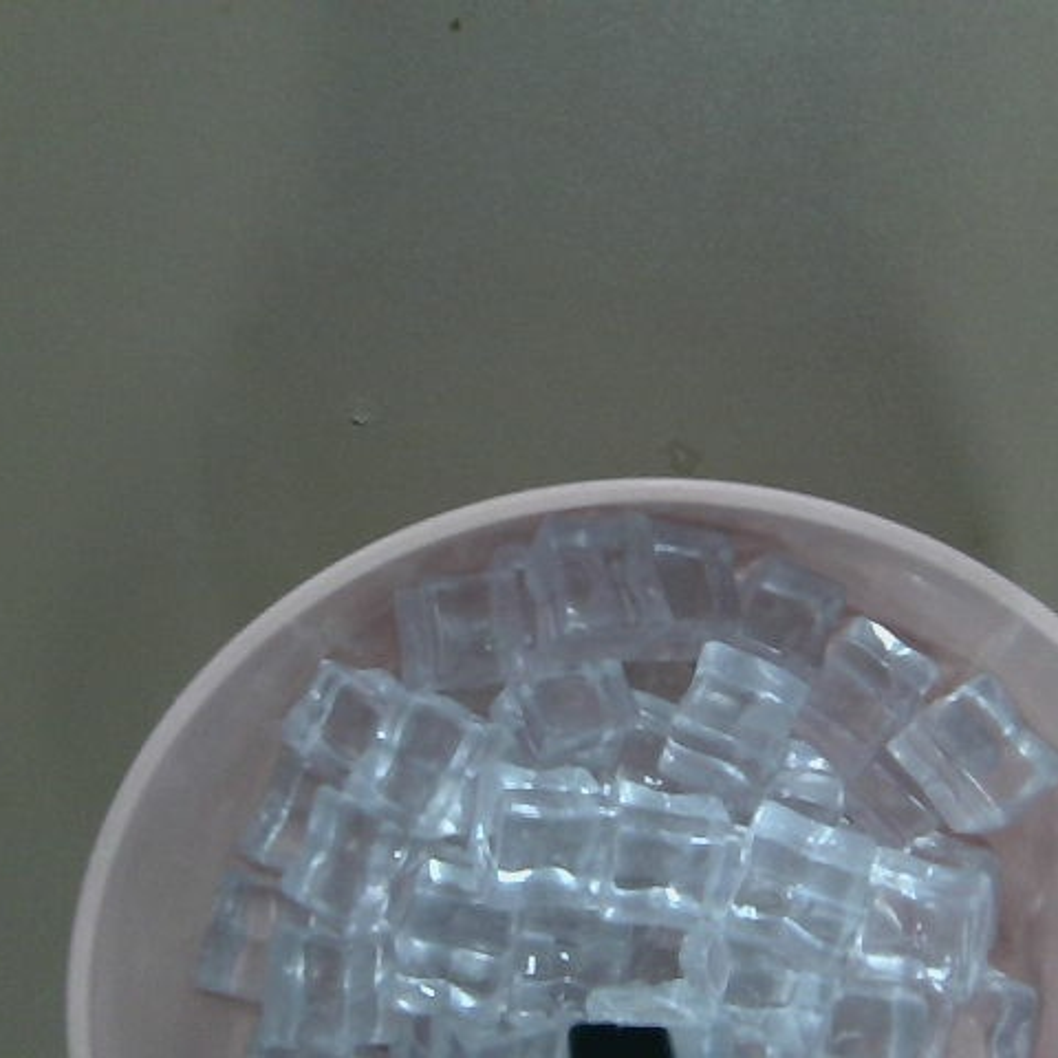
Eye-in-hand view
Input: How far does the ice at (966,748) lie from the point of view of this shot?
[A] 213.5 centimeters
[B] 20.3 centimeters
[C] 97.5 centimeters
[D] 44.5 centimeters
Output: B
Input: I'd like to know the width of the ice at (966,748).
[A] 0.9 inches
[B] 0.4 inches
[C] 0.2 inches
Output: A
